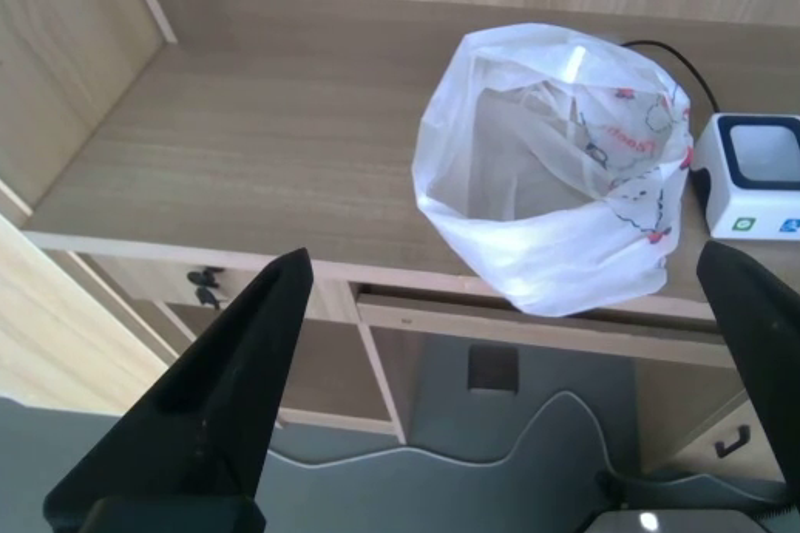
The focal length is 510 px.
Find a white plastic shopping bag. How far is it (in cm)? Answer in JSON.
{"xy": [556, 167], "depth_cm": 53.8}
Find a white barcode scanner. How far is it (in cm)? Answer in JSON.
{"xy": [765, 173], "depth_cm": 46.7}
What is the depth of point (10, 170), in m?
0.479
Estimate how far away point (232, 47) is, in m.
0.662
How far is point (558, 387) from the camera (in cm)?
115.2
